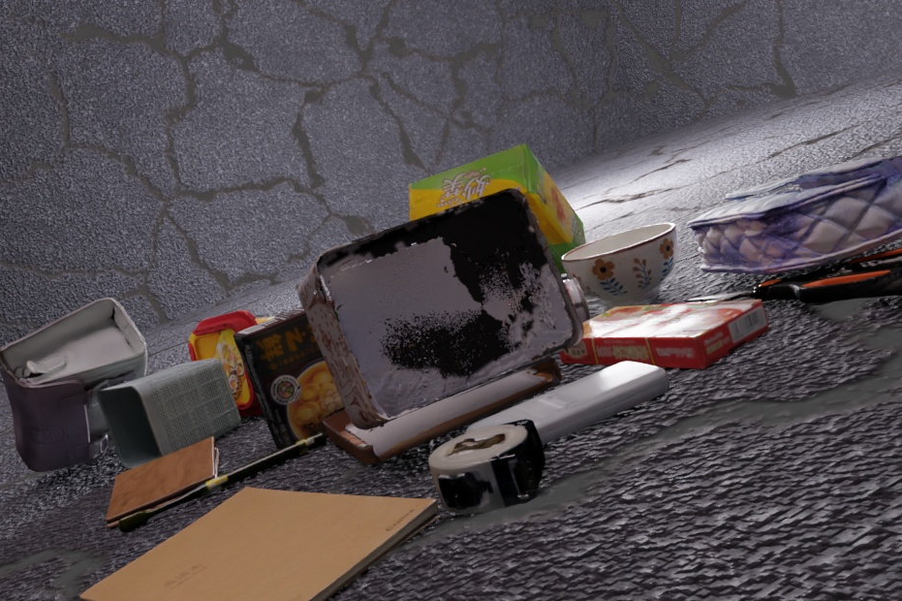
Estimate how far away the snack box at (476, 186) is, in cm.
111.0
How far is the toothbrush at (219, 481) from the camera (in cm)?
74.7
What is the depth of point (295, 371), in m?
0.78
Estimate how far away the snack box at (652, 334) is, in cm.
69.4
